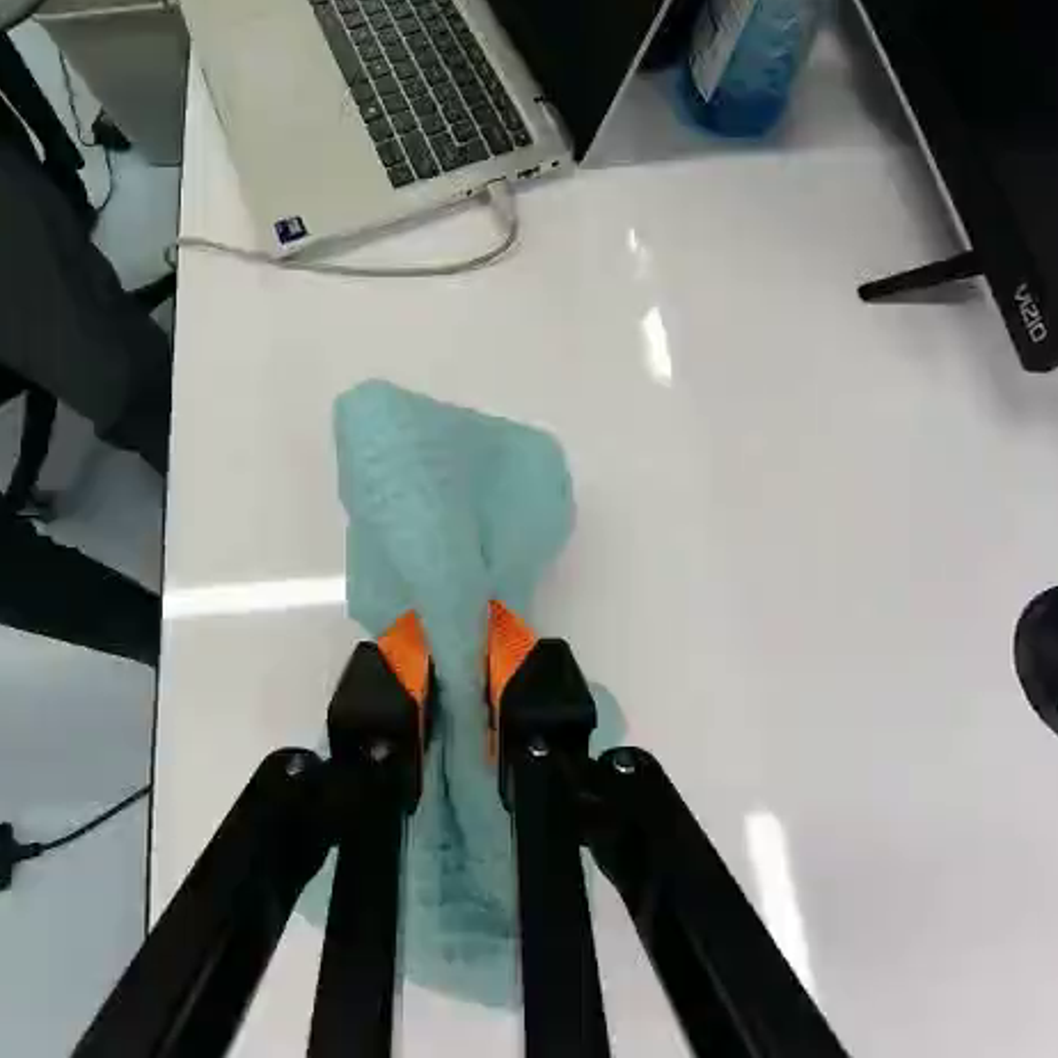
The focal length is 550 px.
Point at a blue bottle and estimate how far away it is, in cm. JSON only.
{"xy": [749, 49], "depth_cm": 33.7}
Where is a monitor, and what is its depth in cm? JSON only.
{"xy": [1031, 140], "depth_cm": 27.2}
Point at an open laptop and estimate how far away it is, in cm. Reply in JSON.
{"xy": [388, 97], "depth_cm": 38.9}
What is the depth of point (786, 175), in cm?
37.8
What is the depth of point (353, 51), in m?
0.403
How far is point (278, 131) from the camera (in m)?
0.383
